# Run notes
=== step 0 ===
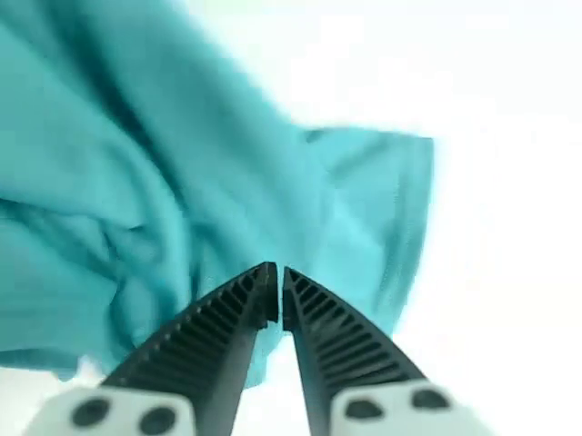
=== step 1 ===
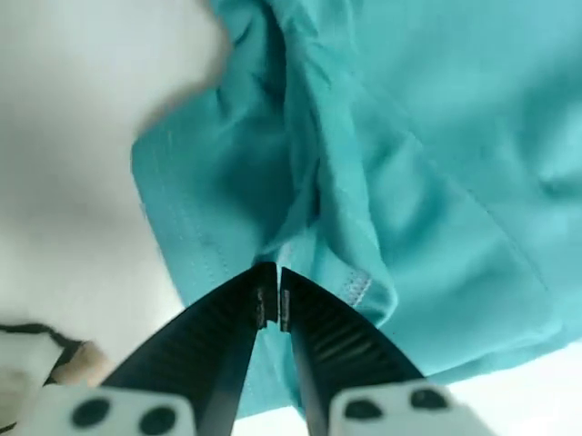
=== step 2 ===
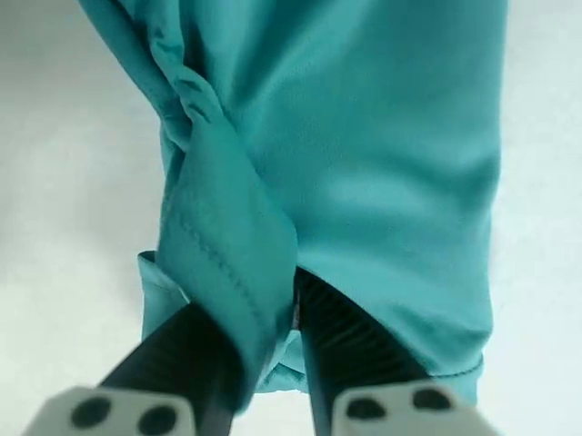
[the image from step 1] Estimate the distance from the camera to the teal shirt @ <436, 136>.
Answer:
12.4 cm
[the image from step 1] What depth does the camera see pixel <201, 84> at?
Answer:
11.7 cm
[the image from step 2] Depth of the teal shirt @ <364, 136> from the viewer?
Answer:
14.3 cm
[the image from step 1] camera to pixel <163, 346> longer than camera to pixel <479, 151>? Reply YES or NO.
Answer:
NO
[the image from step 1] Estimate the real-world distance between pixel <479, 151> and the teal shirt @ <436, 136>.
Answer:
1.5 cm
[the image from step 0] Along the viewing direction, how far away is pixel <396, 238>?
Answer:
21.6 cm
